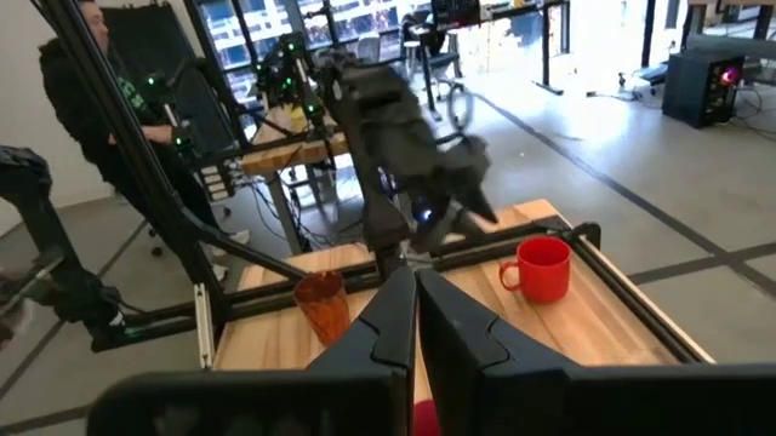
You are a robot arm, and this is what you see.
Question: The orange-red cup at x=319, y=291 stays where it is. Does the red mug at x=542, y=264 need to be moved left or right to reach it? Return JSON.
Answer: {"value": "left"}

Question: Is the red mug more than 9.3 cm wide? Return JSON.
Answer: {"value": true}

